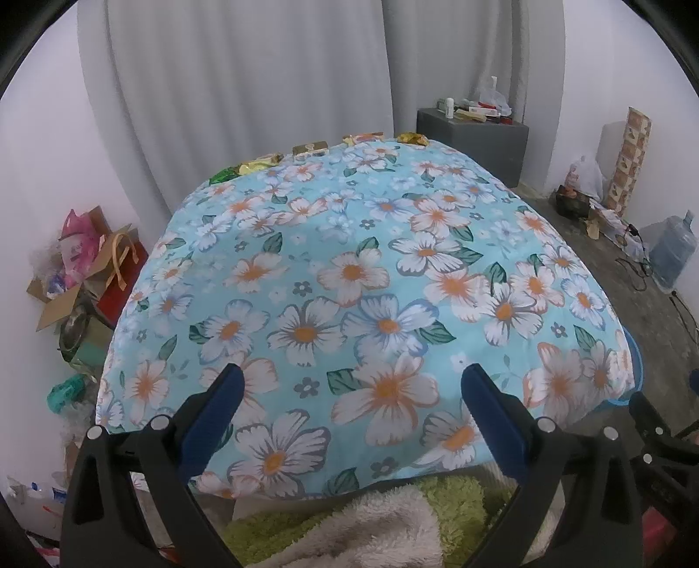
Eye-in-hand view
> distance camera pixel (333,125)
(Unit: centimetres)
107.2cm.
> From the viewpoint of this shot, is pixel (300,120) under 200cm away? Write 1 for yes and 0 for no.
1
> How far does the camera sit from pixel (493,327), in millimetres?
194mm.
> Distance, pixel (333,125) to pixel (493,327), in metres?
1.209m.
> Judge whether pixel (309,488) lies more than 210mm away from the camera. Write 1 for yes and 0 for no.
0
